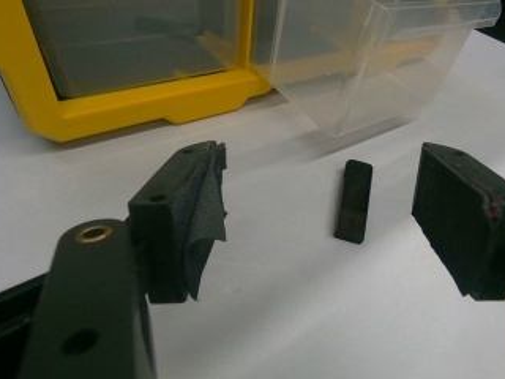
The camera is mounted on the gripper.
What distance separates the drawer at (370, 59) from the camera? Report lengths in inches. 7.0
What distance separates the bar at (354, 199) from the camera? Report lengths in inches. 7.9
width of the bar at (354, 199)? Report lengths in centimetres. 1.8
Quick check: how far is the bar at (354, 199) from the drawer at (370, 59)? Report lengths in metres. 0.077
